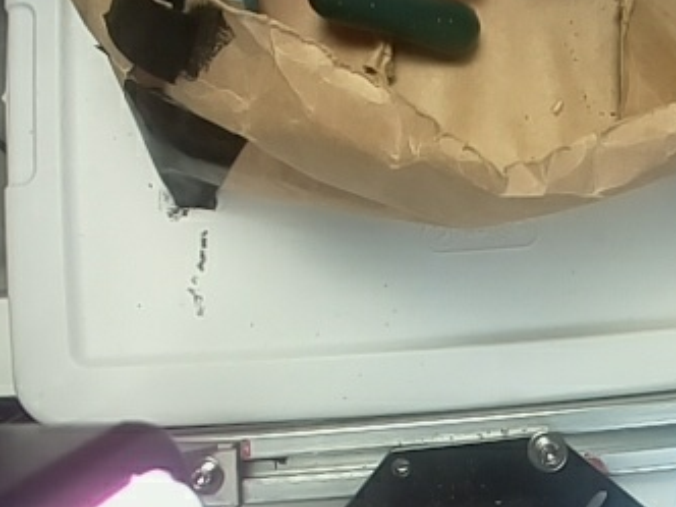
distance from camera to the surface at (x=603, y=467) - 10.7 in
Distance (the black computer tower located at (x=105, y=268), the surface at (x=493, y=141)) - not in this picture
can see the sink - no
